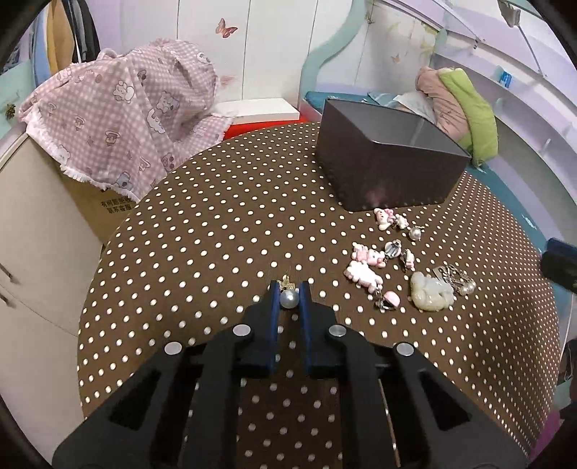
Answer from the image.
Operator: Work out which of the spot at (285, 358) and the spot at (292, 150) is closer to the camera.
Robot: the spot at (285, 358)
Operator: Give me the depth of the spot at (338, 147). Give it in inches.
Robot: around 6.9 inches
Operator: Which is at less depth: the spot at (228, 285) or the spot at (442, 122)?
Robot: the spot at (228, 285)
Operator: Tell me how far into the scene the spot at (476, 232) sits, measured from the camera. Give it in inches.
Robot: around 7.5 inches
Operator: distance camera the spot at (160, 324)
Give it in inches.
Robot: around 4.2 inches
